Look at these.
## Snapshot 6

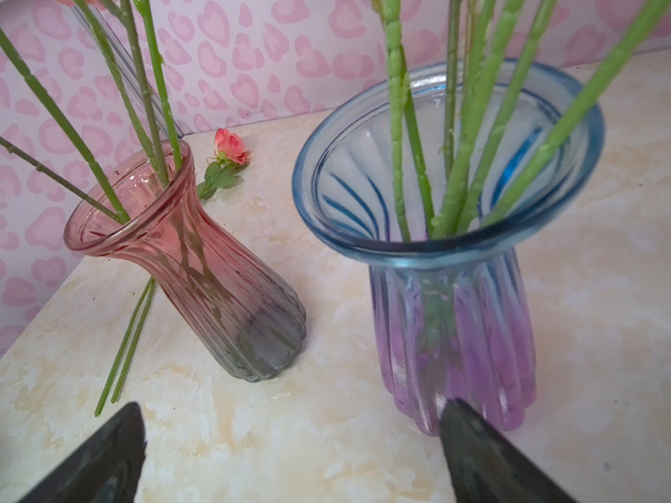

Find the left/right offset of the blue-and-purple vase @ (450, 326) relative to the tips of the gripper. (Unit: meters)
The left/right gap between the gripper fingers and the blue-and-purple vase @ (450, 326) measures 0.075 m to the right.
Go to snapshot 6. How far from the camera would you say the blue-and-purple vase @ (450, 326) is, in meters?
From the lens, the blue-and-purple vase @ (450, 326) is about 0.147 m away.
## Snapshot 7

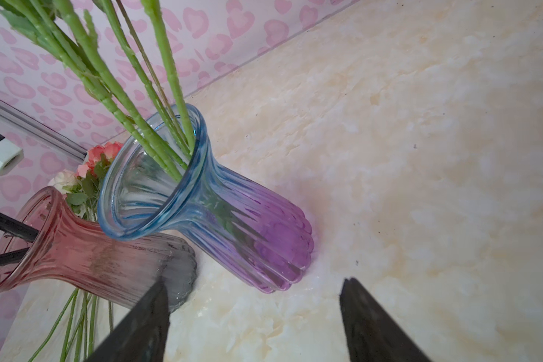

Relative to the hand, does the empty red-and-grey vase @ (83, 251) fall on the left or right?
Measured against the claw, the empty red-and-grey vase @ (83, 251) lies left.
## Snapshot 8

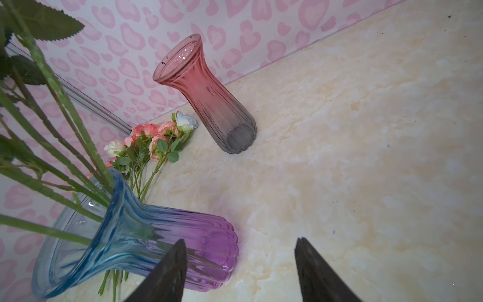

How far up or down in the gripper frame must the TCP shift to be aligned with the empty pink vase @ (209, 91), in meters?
For the arm to point straight at the empty pink vase @ (209, 91), its up/down shift in the gripper's own frame is 0.042 m up.
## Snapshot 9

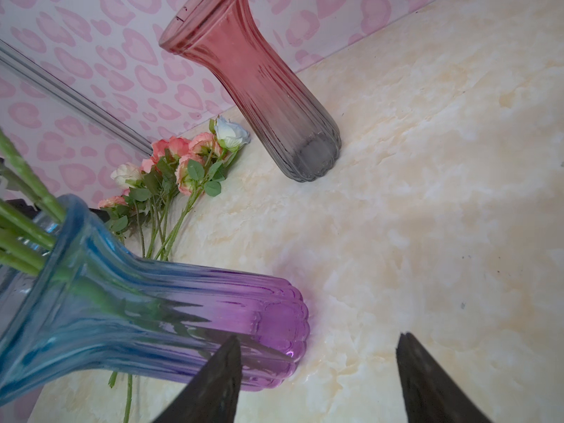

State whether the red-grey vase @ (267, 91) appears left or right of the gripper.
The side of the gripper that the red-grey vase @ (267, 91) is on is the left.
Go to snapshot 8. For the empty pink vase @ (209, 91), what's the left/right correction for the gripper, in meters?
The lateral offset of the empty pink vase @ (209, 91) from the gripper fingertips is 0.050 m to the left.
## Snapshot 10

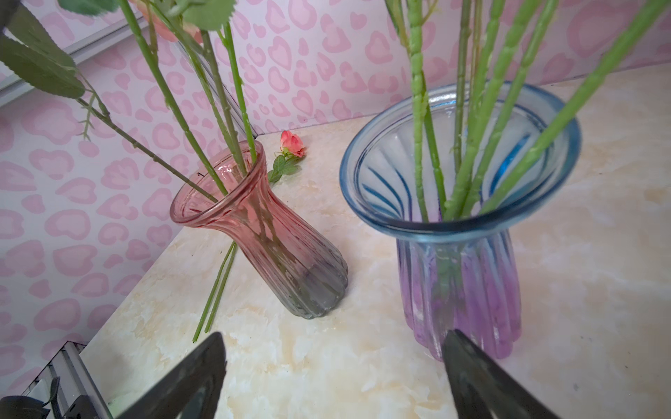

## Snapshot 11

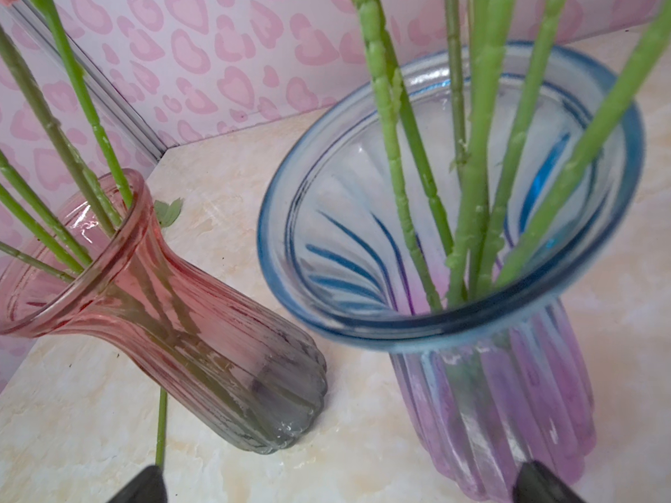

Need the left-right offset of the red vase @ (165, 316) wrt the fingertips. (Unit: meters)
Compared with the fingertips, the red vase @ (165, 316) sits off to the side by 0.096 m to the left.
